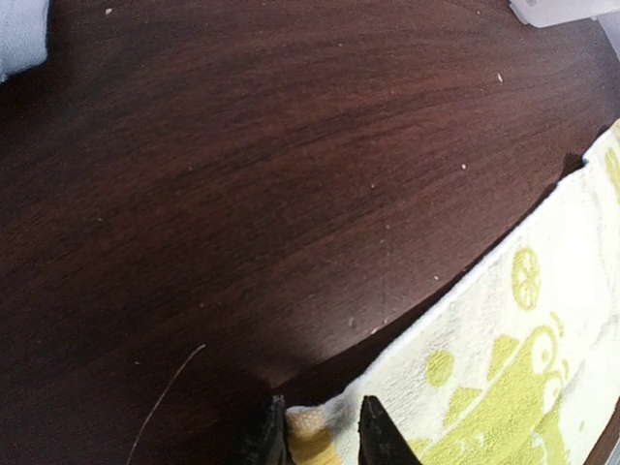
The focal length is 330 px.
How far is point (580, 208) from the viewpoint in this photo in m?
0.179

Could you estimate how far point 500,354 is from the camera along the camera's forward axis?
0.435 ft

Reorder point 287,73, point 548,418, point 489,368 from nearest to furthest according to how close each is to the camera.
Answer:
point 287,73 → point 489,368 → point 548,418

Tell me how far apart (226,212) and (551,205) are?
0.180 metres

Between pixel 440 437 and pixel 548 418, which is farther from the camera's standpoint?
pixel 548 418

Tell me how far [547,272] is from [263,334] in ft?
0.516

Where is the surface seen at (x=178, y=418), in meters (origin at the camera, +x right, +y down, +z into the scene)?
(-0.043, 0.055, 0.084)

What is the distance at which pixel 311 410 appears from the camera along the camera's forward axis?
9.7cm

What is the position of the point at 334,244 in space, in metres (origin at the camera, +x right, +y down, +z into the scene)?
(0.006, 0.001, 0.108)

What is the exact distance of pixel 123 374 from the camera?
0.080 metres

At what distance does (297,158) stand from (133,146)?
54 mm

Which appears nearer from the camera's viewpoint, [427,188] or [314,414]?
[314,414]

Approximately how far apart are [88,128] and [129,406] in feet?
0.285

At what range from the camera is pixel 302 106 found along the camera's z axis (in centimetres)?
10.8

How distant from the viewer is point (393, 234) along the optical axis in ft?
0.385

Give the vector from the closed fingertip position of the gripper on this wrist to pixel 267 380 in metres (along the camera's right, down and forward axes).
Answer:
(-0.017, -0.009, 0.003)

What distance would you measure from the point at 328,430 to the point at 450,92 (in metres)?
0.154

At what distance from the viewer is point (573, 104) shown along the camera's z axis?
7.94 inches

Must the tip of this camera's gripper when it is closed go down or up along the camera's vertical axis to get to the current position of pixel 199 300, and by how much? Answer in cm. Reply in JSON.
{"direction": "up", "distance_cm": 3.6}

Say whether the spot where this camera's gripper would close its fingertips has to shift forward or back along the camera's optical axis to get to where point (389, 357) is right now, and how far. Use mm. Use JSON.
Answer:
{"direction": "forward", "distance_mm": 18}

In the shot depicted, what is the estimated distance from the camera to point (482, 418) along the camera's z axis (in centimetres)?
12.7

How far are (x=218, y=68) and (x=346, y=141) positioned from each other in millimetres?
53

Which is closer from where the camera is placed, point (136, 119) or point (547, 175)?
point (136, 119)

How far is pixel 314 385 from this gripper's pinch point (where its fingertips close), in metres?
0.010

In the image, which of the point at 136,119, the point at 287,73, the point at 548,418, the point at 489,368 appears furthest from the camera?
the point at 548,418

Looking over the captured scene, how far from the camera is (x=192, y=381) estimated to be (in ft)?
0.287

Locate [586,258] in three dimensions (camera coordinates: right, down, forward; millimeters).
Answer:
(191, 11, 178)
